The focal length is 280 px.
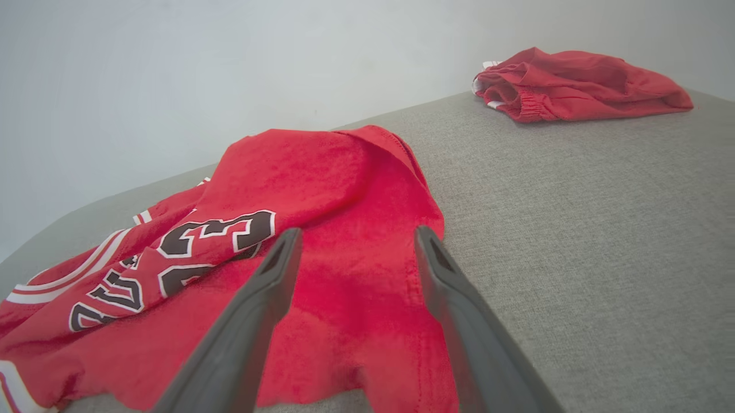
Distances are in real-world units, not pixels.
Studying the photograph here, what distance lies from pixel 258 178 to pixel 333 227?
8.5 centimetres

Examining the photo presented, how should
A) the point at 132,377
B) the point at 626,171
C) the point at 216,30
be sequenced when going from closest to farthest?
the point at 132,377 → the point at 626,171 → the point at 216,30

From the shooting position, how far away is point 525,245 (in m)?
0.172

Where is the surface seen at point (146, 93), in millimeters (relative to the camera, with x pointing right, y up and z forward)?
(-456, 276, 551)

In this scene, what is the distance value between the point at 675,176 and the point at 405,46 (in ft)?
1.535

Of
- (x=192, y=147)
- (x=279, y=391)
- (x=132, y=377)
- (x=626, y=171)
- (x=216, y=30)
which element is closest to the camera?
(x=279, y=391)

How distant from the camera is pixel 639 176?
189 mm

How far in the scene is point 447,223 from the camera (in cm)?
19.9

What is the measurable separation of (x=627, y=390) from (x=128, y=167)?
890 mm

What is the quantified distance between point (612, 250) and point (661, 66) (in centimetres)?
65.5

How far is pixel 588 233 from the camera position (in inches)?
6.56

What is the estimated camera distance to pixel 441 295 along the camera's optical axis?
0.080 m

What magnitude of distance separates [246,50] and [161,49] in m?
0.163

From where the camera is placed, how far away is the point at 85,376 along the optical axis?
0.172 meters

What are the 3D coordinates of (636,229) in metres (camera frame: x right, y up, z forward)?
(0.158, -0.001, 0.160)

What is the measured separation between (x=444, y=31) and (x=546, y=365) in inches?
22.11

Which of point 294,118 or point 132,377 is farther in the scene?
point 294,118

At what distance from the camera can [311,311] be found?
0.166 meters

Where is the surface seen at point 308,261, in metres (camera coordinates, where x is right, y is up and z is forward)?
(-0.042, -0.022, 0.192)

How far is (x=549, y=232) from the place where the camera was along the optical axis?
174 mm

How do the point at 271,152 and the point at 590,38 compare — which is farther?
the point at 590,38

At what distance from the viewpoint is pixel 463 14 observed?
0.480 metres

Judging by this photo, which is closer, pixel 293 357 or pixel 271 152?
pixel 293 357
